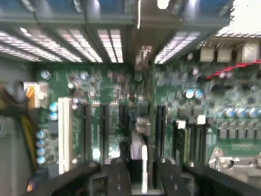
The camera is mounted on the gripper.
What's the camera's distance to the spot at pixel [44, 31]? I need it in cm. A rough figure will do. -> 8 centimetres
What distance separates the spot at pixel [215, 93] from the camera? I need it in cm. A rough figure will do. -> 18 centimetres
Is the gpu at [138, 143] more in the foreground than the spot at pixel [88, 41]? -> no
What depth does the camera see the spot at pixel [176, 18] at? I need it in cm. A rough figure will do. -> 7 centimetres
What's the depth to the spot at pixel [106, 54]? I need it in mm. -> 130 millimetres
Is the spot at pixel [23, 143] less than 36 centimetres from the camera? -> yes
